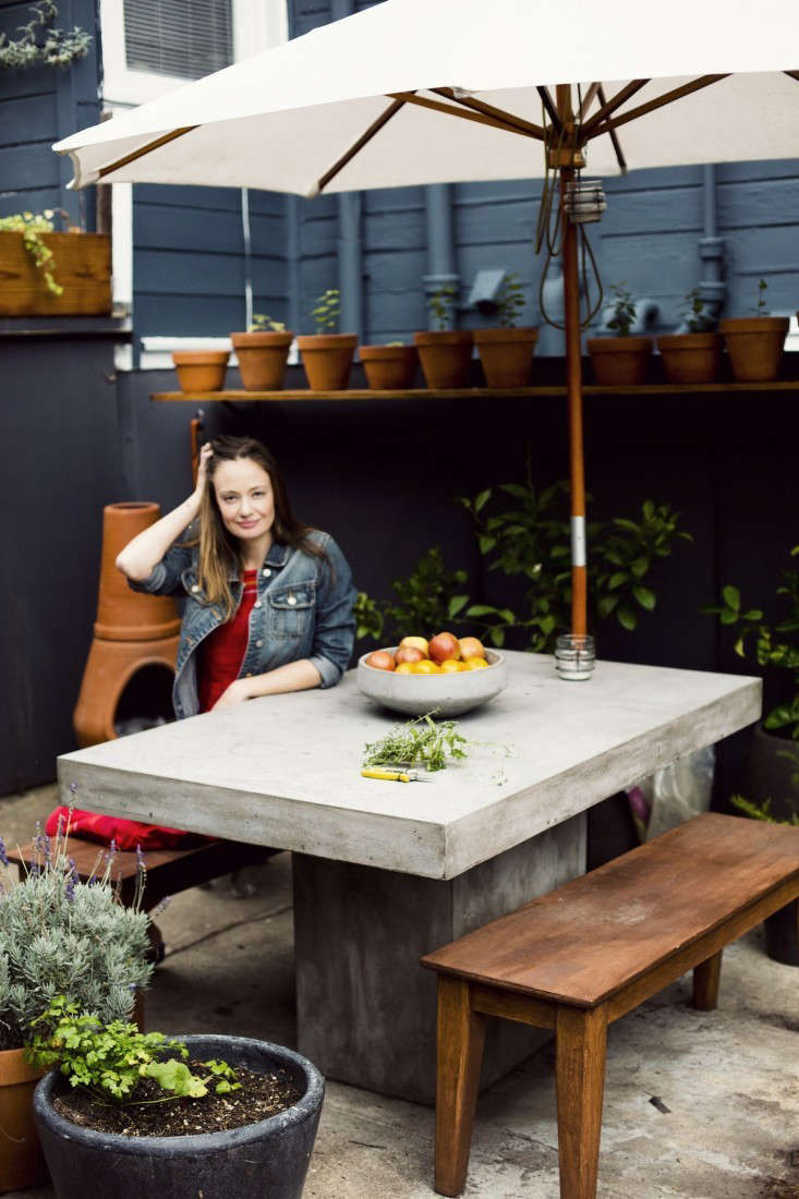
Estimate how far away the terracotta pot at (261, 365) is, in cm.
590.2
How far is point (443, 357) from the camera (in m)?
5.434
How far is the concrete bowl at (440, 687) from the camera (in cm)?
356.1
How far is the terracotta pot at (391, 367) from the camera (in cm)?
560.2
